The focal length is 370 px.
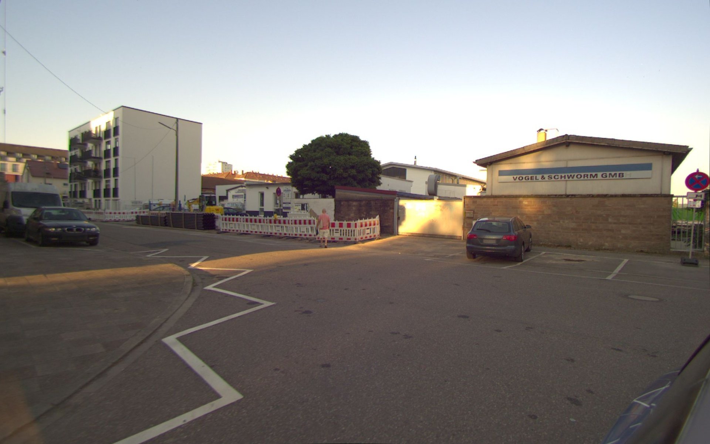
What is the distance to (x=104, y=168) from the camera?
188 feet

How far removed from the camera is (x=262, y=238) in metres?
19.3

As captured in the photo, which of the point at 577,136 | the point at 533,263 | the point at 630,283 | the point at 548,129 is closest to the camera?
the point at 630,283

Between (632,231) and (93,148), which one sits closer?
(632,231)

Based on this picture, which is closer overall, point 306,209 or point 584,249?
point 584,249

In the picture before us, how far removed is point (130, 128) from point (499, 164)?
5301 cm

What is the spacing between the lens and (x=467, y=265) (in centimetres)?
1060

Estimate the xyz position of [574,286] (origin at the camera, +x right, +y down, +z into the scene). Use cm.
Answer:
(458, 134, 749)

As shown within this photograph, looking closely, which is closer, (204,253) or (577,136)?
(204,253)

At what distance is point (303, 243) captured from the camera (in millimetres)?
17204

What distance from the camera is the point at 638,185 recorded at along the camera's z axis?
1484 centimetres

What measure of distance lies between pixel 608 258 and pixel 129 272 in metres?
14.3

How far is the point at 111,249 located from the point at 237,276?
281 inches

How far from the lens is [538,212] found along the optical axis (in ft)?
55.1

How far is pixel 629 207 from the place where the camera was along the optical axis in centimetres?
1475

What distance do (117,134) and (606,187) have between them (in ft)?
192

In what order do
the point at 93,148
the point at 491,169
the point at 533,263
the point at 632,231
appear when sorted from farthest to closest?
the point at 93,148 → the point at 491,169 → the point at 632,231 → the point at 533,263

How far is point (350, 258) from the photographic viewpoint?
11.4m

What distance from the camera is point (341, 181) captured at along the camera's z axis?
86.2ft

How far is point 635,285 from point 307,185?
2304 cm

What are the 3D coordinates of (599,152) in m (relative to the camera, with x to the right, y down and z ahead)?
(10.65, -2.68, 15.67)

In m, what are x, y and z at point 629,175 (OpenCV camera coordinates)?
(11.43, -1.67, 15.04)

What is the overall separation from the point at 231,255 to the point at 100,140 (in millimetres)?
59804
